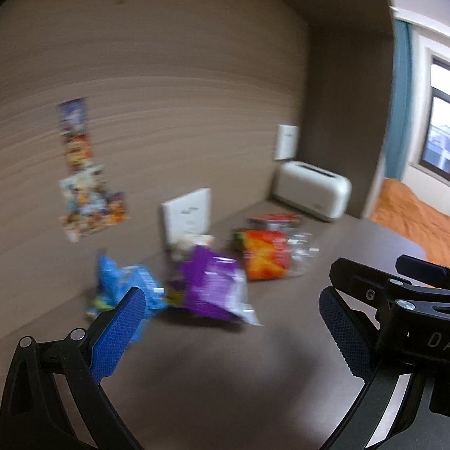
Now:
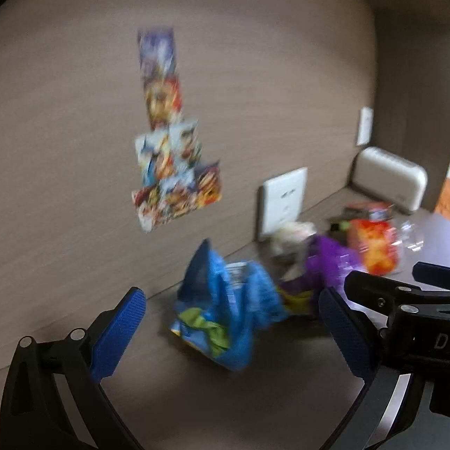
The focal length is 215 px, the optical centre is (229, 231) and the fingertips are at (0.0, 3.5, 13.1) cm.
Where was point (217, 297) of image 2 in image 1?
[109, 289]
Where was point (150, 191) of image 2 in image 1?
[73, 215]
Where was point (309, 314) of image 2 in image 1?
[186, 307]
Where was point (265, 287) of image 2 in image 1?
[145, 283]
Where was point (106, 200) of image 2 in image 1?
[44, 222]
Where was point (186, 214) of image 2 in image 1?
[102, 230]
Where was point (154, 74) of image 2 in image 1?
[71, 134]
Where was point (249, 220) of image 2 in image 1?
[156, 233]
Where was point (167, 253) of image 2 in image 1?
[90, 258]
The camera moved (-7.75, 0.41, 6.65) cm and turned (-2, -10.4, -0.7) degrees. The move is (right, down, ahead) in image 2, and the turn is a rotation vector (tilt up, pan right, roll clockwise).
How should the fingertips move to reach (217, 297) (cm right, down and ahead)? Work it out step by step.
Match in image 1: (109, 289)
Lens distortion: too large to triangulate
Depth by eye ~ 15.0 cm
Right of the camera = (x - centre x) * depth / focal length = (217 - 229) * 15.0 / 215 = -0.8 cm
Down from the camera = (y - centre y) * depth / focal length = (297 - 231) * 15.0 / 215 = 4.6 cm
Offset = (right, down, depth) - fingertips = (-0.8, 4.6, 15.0) - (0.0, 3.5, 13.1) = (-0.8, 1.1, 1.9) cm
If I closed now, would that point be between the fingertips? no
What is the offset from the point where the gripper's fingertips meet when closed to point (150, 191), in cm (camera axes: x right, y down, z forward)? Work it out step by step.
Match in image 1: (73, 215)
Lens distortion: too large to triangulate
Depth by eye ~ 16.5 cm
Right of the camera ~ -6.4 cm
Down from the camera ~ -3.3 cm
Offset = (right, down, depth) - fingertips = (-6.4, -3.3, 16.5) - (0.0, 3.5, 13.1) = (-6.4, -6.8, 3.4) cm
If I closed now, would that point be between the fingertips? no
